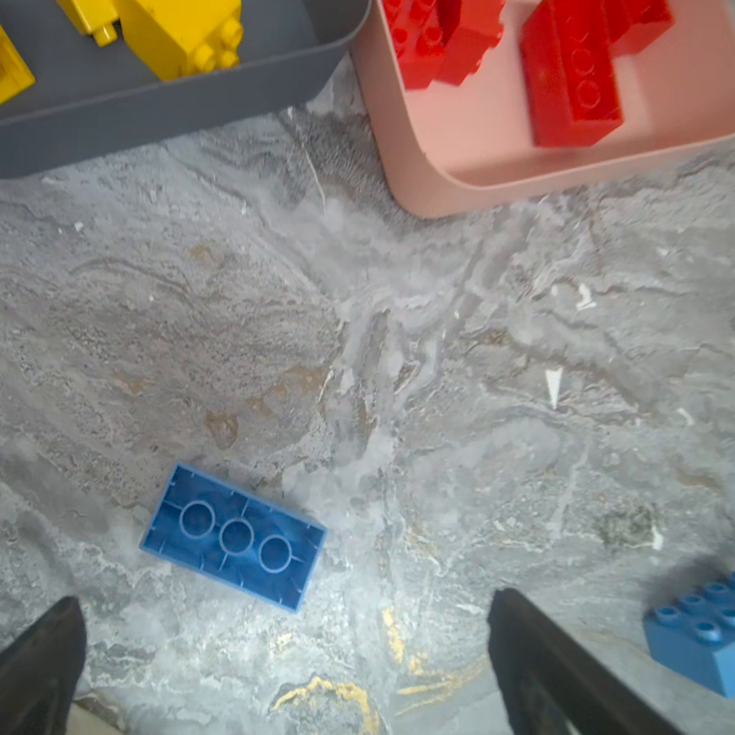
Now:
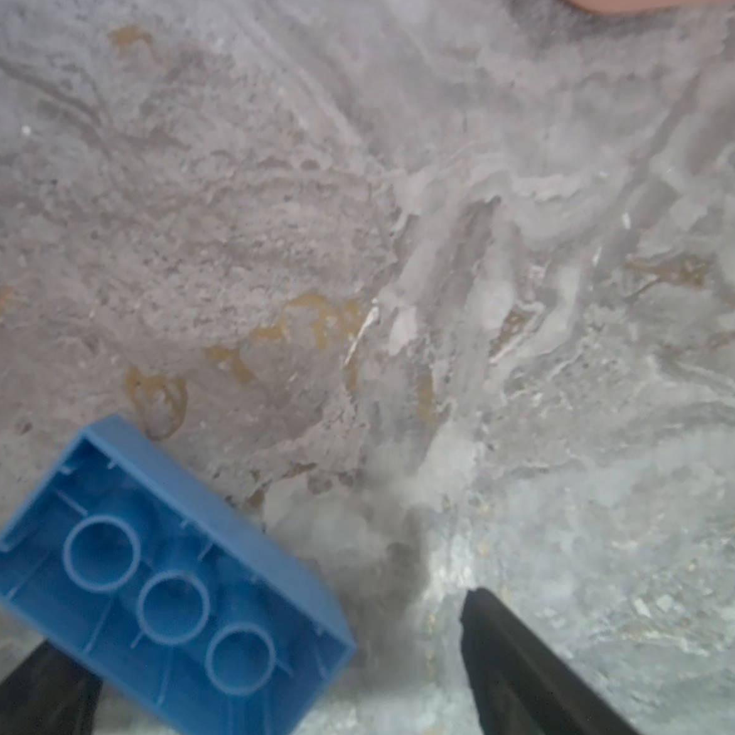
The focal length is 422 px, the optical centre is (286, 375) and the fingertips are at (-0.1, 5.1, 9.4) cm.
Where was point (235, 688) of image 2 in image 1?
[275, 569]
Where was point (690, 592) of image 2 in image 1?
[525, 514]
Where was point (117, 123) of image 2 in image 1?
[195, 291]
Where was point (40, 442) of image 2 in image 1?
[163, 455]
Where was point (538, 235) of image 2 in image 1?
[411, 326]
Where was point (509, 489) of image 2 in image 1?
[414, 462]
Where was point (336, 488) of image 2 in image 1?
[320, 468]
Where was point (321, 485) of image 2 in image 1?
[312, 468]
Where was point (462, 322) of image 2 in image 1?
[378, 374]
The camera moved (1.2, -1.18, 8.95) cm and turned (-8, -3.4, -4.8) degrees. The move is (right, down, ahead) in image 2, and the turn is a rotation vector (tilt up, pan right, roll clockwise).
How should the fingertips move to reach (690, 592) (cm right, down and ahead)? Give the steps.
Match in image 1: (525, 514)
Lens distortion: small
With the camera's turn undone = (525, 514) rotated by (8, 3.4, 4.8) degrees = (539, 475)
Disparity in x = 539 - 690 = -151 px
Pixels from centre = 539 - 286 = 253 px
Depth = (focal length * move right - pixels from centre * move ahead) / disparity = (422 * 1.2 - 253 * 8.95) / (-151) = (506.4 - 2264.35) / (-151) = -1757.95 / (-151) = 11.6 cm
Right of the camera ≈ 11.2 cm
Down from the camera ≈ 5.6 cm
From the fingertips = (right, down, depth) - fingertips = (11.2, 5.6, 11.6) - (-0.1, 5.1, 9.4) = (11.3, 0.5, 2.2) cm
If I closed now, would that point be between the fingertips? no
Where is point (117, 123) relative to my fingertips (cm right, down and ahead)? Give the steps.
Match in image 1: (195, 291)
Lens distortion: small
With the camera's turn undone = (195, 291) rotated by (8, 3.4, 4.8) degrees = (228, 222)
Disparity in x = 228 - 117 = 111 px
Pixels from centre = 228 - 286 = -58 px
Depth = (focal length * move right - pixels from centre * move ahead) / disparity = (422 * 1.2 - (-58) * 8.95) / 111 = (506.4 - (-519.1)) / 111 = 1025.5 / 111 = 9.2 cm
Right of the camera ≈ -3.7 cm
Down from the camera ≈ -5.1 cm
From the fingertips = (right, down, depth) - fingertips = (-3.7, -5.1, 9.2) - (-0.1, 5.1, 9.4) = (-3.6, -10.2, -0.2) cm
If I closed now, would that point be between the fingertips? no
